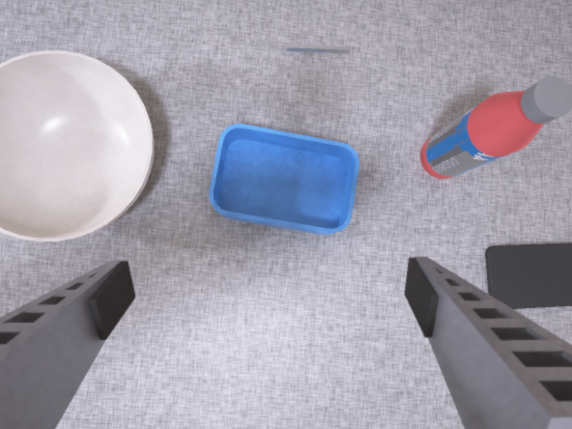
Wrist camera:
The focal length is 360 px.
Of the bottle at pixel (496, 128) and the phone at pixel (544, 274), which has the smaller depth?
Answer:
bottle
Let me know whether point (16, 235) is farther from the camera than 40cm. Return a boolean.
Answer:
false
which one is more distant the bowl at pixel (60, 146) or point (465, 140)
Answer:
bowl at pixel (60, 146)
